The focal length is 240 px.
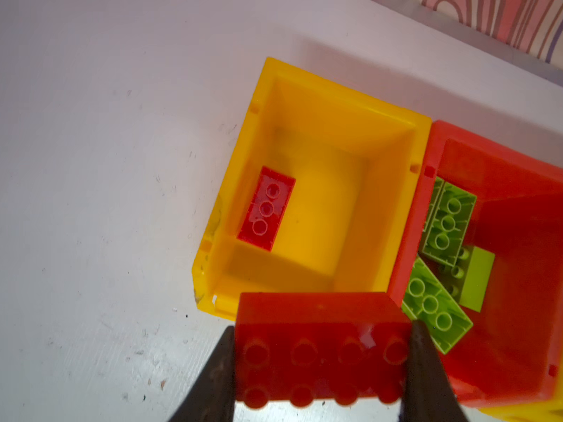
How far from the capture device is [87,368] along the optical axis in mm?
216

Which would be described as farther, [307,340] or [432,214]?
[432,214]

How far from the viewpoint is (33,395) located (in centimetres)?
21.2

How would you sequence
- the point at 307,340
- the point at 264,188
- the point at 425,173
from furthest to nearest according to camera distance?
the point at 264,188, the point at 425,173, the point at 307,340

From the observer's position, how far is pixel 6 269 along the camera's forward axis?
21.6 cm

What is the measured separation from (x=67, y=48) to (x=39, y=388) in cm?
30.0

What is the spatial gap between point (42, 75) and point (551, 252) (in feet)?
1.488

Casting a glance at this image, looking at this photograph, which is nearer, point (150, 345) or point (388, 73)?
point (150, 345)

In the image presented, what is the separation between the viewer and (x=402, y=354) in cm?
7.6

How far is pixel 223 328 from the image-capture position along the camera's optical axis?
22.2 centimetres

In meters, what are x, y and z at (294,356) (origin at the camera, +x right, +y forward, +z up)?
(0.004, 0.072, -0.041)

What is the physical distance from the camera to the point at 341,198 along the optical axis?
0.230 meters

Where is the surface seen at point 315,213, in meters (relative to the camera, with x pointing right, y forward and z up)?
(0.032, 0.228, -0.002)

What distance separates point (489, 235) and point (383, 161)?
0.397 ft

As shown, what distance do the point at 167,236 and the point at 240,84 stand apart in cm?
15.7

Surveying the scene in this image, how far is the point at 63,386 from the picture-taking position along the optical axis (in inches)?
8.43

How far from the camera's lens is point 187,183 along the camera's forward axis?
0.227 meters

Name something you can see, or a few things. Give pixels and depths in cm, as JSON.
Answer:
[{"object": "red lego", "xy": [321, 329], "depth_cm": 7.4}]
